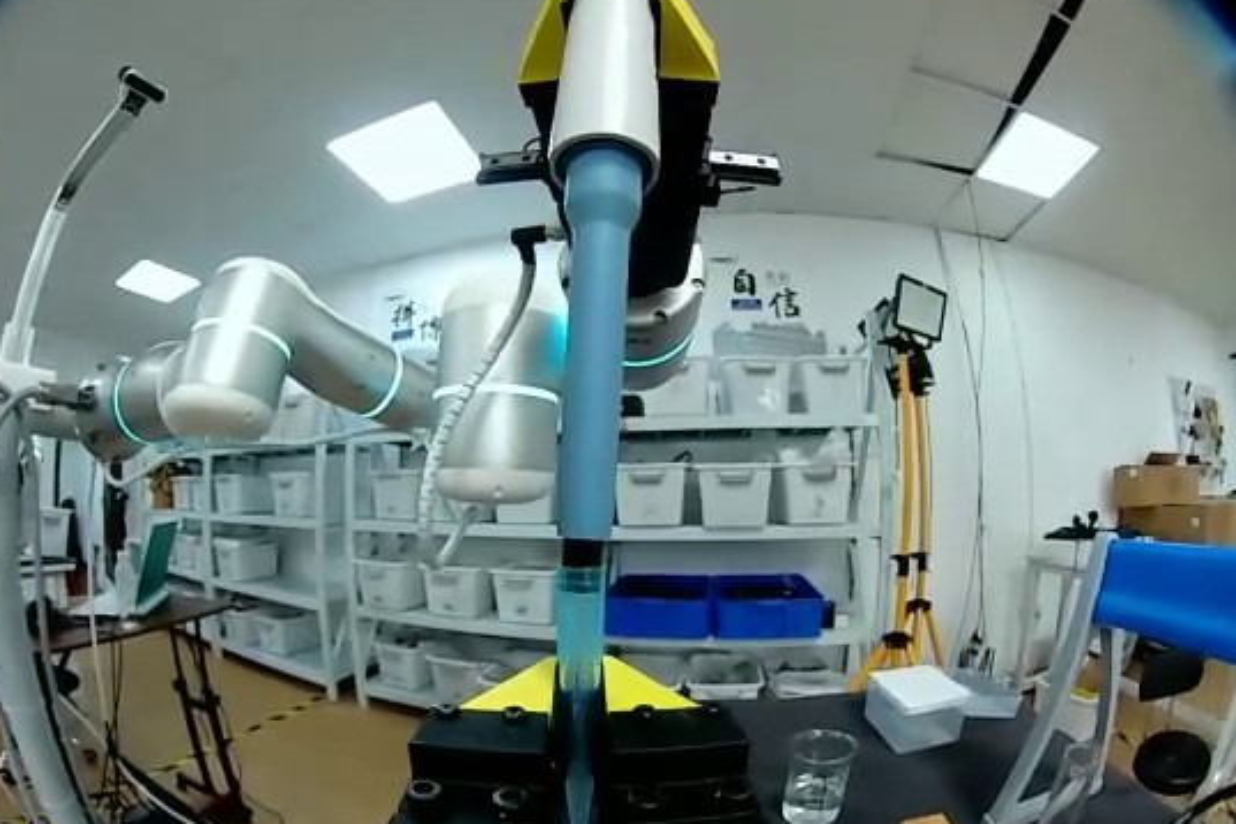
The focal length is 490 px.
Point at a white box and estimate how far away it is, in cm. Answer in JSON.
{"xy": [652, 489], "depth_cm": 177.8}
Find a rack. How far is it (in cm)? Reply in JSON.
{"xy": [304, 590], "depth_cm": 240.9}
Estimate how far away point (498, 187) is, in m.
2.149
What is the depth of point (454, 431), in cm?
33.8
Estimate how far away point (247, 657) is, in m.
2.341
